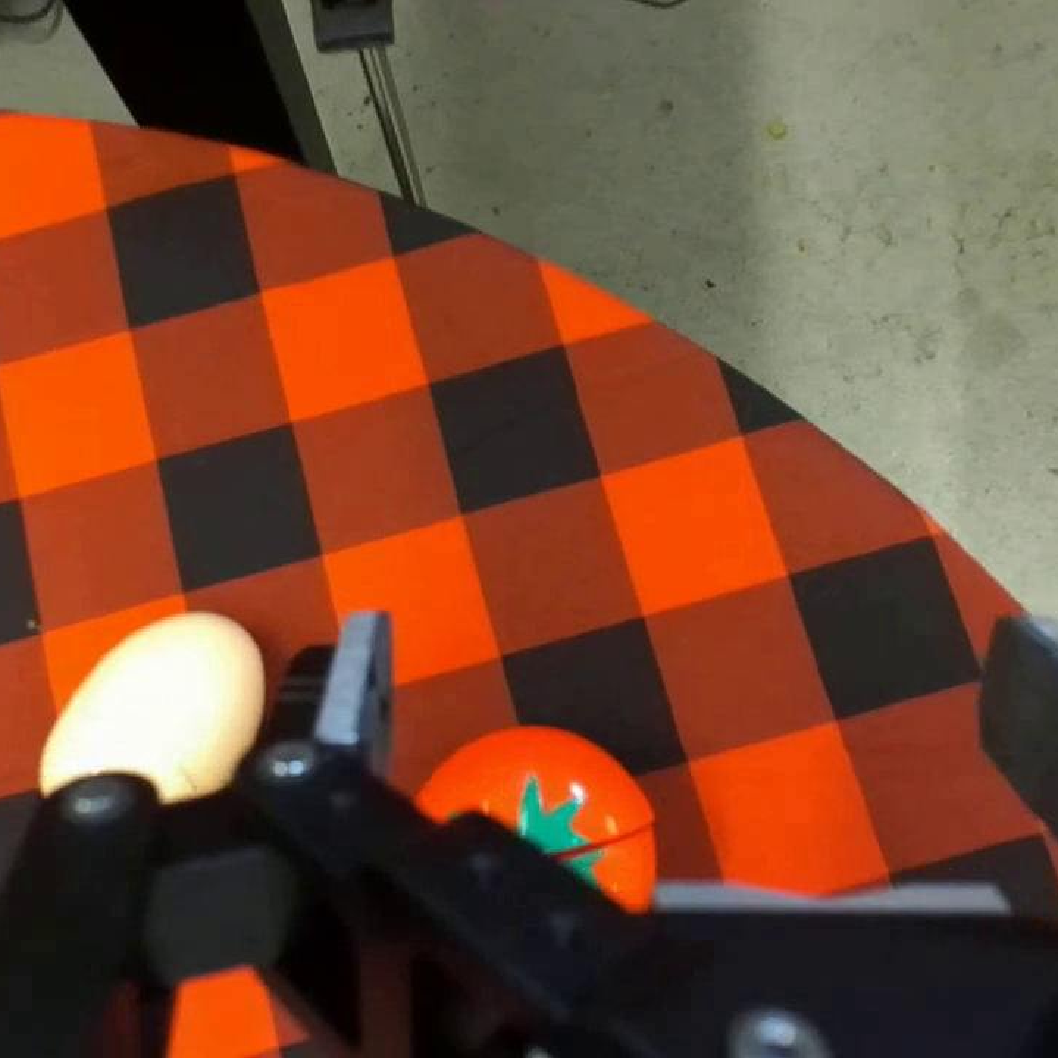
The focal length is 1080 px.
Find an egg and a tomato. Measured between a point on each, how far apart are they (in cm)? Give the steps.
Egg: at (162, 714), depth: about 26.4 cm
Tomato: at (534, 776), depth: about 25.0 cm
Offset across the image: about 9.1 cm
Depth offset = 26.4 - 25.0 = 1.4 cm
Straight-line distance = sqrt(offset across the image^2 + depth offset^2) = sqrt(9.1^2 + 1.4^2) = 9.2 cm
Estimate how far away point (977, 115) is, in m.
1.126
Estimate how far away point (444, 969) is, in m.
0.089
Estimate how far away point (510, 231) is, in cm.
114.5
